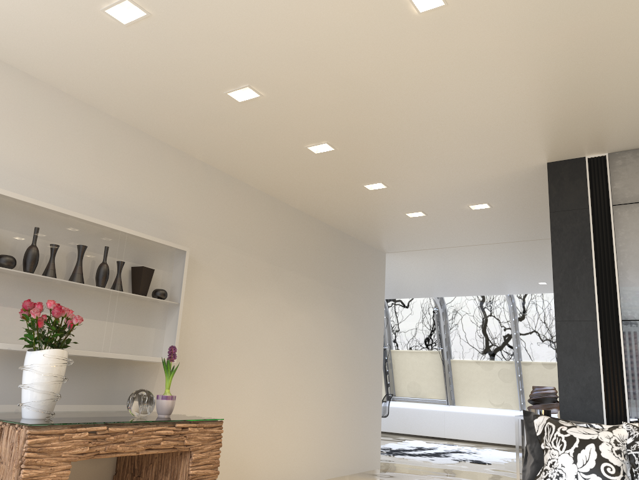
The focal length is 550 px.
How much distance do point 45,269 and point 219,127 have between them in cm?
163

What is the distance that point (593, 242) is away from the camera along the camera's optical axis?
4.25 m

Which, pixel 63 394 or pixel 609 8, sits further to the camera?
pixel 63 394

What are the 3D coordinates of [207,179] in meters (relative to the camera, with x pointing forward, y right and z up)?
(5.02, -1.02, 0.55)

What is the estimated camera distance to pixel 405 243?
7.39 metres

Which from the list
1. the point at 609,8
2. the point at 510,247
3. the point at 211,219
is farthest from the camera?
the point at 510,247

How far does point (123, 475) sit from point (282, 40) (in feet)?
10.1

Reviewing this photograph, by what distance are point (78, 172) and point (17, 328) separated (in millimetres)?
1186

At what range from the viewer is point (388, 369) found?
13223mm

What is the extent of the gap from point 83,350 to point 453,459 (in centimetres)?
668

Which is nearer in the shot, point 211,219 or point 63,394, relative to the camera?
point 63,394

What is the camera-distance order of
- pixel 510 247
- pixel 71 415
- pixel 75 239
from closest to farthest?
pixel 71 415, pixel 75 239, pixel 510 247

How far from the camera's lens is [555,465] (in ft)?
10.7

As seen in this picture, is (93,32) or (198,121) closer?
(93,32)

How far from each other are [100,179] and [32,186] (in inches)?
20.9

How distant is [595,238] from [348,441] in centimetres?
385

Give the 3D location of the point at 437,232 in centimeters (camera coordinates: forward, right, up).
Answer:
(678, 145, 10)

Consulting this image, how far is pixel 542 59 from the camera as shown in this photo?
3.19m

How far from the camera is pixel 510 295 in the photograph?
1165cm

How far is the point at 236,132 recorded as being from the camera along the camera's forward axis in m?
4.37

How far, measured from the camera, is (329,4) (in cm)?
283

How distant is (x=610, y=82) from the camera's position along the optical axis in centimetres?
339

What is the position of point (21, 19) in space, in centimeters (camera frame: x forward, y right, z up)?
(310, -167, 124)
